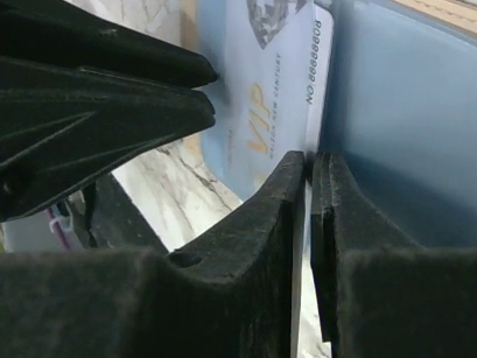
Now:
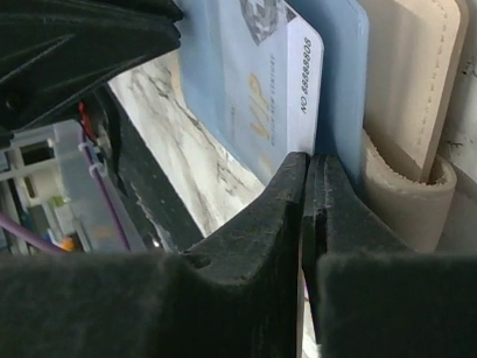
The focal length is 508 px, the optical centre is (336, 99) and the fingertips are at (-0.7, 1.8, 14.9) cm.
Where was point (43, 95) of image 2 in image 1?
[47, 174]
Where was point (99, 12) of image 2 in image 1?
[129, 86]
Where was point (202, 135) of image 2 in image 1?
[215, 197]
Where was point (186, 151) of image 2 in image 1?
[189, 211]
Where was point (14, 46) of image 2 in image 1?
[22, 123]
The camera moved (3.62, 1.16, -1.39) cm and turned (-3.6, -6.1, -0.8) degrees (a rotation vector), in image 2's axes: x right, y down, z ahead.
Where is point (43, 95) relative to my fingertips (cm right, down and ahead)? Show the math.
Same point in image 1: (47, 174)
Lens distortion: small
Without the rotation = (47, 174) rotated by (3.6, 6.1, 0.8) degrees = (116, 135)
Shift in x = 116 − 43 = 73 px
Pixels from centre = 116 − 336 = -220 px
Depth = (focal length × move right − pixels from centre × move ahead) / shift = (508 × 3.62 − (-220) × (-1.39)) / 73 = (1838.96 − 305.8) / 73 = 1533.16 / 73 = 21.0 cm
Right of the camera = (x − centre x) × depth / focal length = (43 − 336) × 21.0 / 508 = -12.1 cm
Down from the camera = (y − centre y) × depth / focal length = (95 − 99) × 21.0 / 508 = -0.2 cm
From the fingertips = (right, down, depth) − fingertips = (-12.1, -0.2, 21.0) − (-0.7, 1.8, 14.9) = (-11.4, -2.0, 6.1) cm
Between the fingers? no
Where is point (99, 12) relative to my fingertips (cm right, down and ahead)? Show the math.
Same point in image 1: (129, 86)
Lens distortion: small
Without the rotation = (129, 86) rotated by (3.6, 6.1, 0.8) degrees = (189, 53)
Shift in x = 189 − 99 = 90 px
Pixels from centre = 189 − 336 = -147 px
Depth = (focal length × move right − pixels from centre × move ahead) / shift = (508 × 3.62 − (-147) × (-1.39)) / 90 = (1838.96 − 204.33) / 90 = 1634.63 / 90 = 18.2 cm
Right of the camera = (x − centre x) × depth / focal length = (99 − 336) × 18.2 / 508 = -8.5 cm
Down from the camera = (y − centre y) × depth / focal length = (12 − 99) × 18.2 / 508 = -3.1 cm
From the fingertips = (right, down, depth) − fingertips = (-8.5, -3.1, 18.2) − (-0.7, 1.8, 14.9) = (-7.8, -4.9, 3.3) cm
Between the fingers? no
